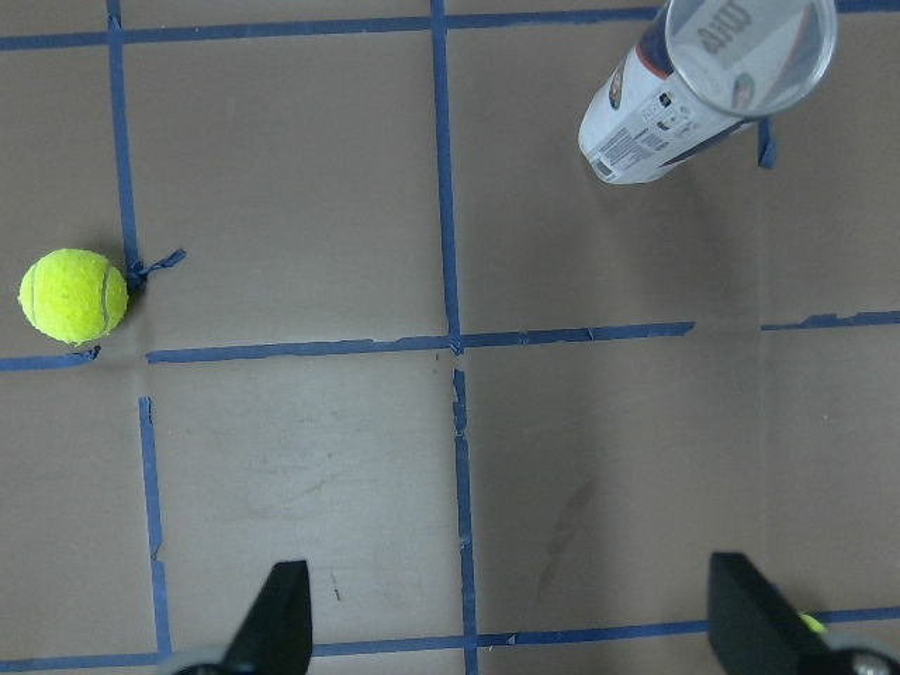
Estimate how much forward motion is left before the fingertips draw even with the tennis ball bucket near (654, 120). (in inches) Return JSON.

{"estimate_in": 9}

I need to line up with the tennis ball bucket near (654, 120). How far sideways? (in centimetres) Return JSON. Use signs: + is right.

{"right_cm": 10}

